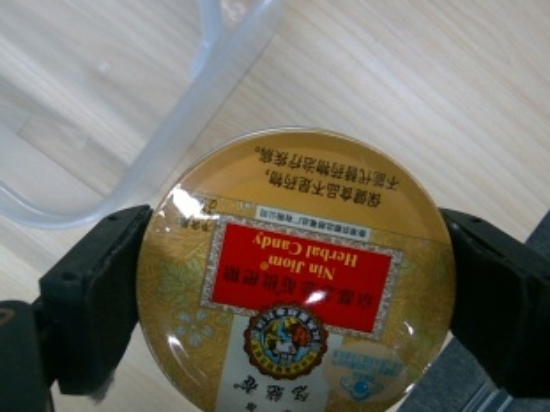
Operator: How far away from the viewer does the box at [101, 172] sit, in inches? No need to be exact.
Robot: 10in
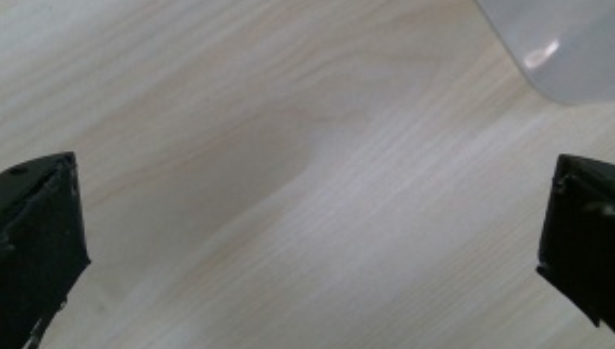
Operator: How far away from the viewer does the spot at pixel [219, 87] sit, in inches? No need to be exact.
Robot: 7in
